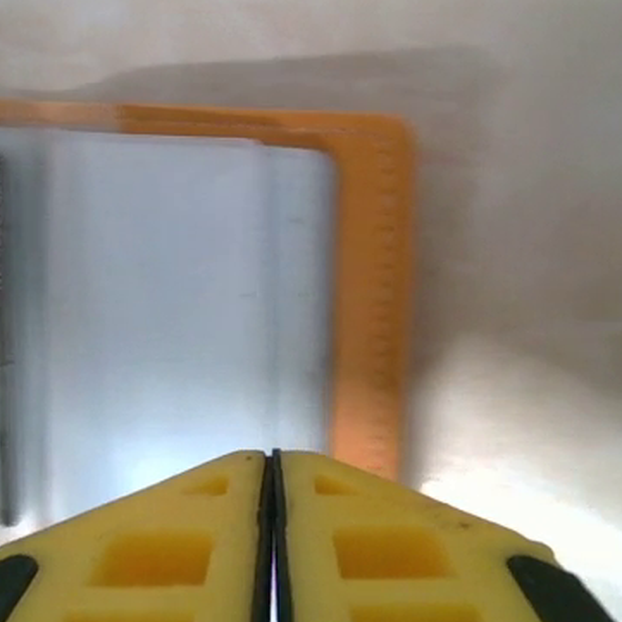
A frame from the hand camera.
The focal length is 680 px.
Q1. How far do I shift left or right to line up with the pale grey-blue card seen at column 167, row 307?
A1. left: 19 mm

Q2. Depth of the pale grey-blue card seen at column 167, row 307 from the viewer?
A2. 125 mm

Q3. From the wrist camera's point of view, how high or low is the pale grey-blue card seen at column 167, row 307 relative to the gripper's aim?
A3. up: 5 mm

